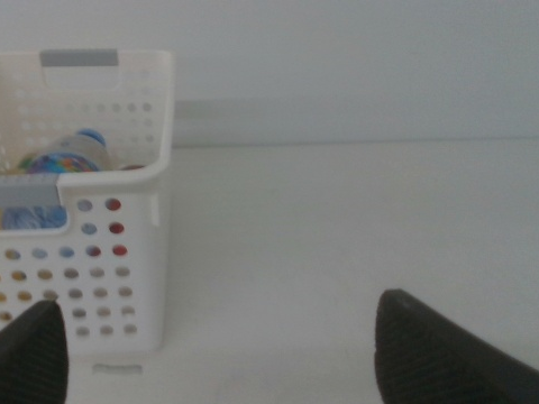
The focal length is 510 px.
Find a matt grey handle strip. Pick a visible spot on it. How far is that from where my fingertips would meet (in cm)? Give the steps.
Where the fingertips would meet: at (225, 326), depth ≈ 11.9 cm
Matt grey handle strip: at (79, 58), depth ≈ 47.7 cm
Ahead = object depth - fingertip depth = 47.7 - 11.9 = 35.8 cm
Right of the fingertips ≈ -12.6 cm
Down from the fingertips ≈ -16.5 cm
Distance = √(ahead² + right² + down²) = √(35.8² + (-12.6)² + (-16.5)²) = 41.4 cm
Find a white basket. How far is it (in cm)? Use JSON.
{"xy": [126, 202], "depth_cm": 26.4}
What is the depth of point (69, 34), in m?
0.568
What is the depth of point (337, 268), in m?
0.420
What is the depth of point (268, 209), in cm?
50.6
